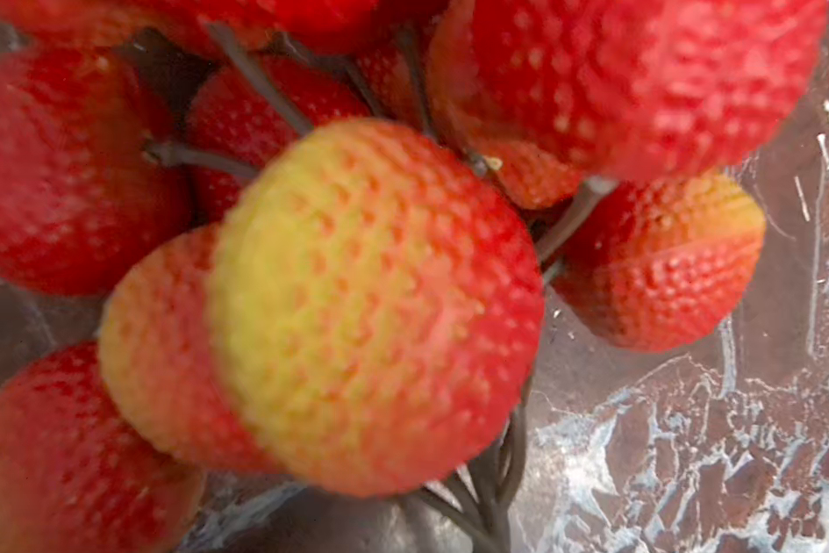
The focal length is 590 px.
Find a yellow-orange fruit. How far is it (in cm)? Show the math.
Position in the image: (376, 287)
Opposite edges: (247, 187), (495, 435)
Apparent size = √((495 - 247)² + (435 - 187)²) = 351 px
Actual size ≈ 3.3 cm
Distance from the camera = focal length × actual size / apparent size = 590 × 3.3 / 351 = 5.5 cm
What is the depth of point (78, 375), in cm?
9.3
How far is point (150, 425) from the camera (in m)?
0.08
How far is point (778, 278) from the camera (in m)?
0.20
